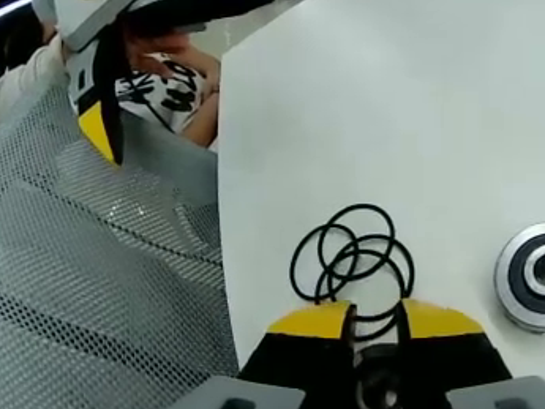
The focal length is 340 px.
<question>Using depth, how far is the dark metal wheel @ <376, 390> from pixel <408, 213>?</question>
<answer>approx. 89 mm</answer>
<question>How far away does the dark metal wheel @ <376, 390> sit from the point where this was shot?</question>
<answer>approx. 103 mm</answer>
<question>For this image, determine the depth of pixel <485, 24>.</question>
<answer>approx. 193 mm</answer>
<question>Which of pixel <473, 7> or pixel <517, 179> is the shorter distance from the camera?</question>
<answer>pixel <517, 179></answer>
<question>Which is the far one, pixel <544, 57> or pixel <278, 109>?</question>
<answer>pixel <278, 109></answer>
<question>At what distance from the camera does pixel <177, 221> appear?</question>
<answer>approx. 261 mm</answer>
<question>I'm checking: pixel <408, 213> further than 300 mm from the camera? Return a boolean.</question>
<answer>false</answer>
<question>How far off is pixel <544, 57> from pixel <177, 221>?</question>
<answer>approx. 290 mm</answer>
